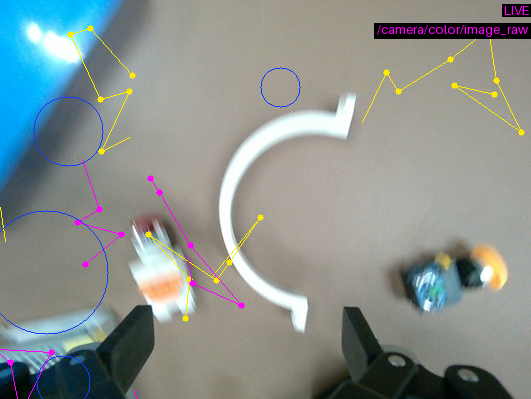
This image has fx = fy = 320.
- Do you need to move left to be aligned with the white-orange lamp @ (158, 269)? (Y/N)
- Y
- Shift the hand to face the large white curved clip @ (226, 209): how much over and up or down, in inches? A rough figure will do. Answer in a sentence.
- For a straight-on approach to the large white curved clip @ (226, 209), shift the end effector 1 in to the left and 2 in up.
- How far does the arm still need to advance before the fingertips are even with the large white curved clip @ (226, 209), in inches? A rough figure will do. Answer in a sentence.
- The approach-axis offset between the TCP and the large white curved clip @ (226, 209) is 4 in.
